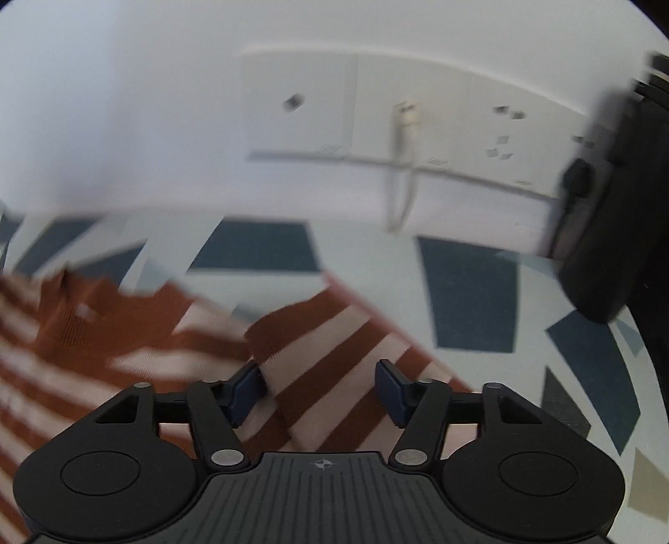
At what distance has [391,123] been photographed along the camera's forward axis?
0.213 metres

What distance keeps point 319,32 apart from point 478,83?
12.5cm

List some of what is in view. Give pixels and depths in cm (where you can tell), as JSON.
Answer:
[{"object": "tablecloth", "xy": [468, 293], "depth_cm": 22.4}, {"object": "black bottle", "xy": [615, 209]}]

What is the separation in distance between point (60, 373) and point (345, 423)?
0.630 feet

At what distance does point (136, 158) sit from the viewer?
10.15 inches

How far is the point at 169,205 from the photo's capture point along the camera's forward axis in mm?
294

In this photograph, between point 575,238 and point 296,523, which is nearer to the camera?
point 296,523

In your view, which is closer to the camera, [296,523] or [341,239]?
[296,523]

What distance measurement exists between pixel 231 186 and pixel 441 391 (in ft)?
0.839

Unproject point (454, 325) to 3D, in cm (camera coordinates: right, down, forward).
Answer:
(9.4, 2.4, 20.2)

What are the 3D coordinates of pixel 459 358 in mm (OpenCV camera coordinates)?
(90, 43, 183)

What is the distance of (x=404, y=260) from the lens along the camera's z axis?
24.8 centimetres

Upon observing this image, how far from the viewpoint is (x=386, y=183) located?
0.252 m

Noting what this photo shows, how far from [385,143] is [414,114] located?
3.4 cm

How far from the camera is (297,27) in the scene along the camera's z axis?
0.553 feet

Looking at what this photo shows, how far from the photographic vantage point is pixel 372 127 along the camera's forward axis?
0.218 metres

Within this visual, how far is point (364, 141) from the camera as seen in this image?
22.7 cm
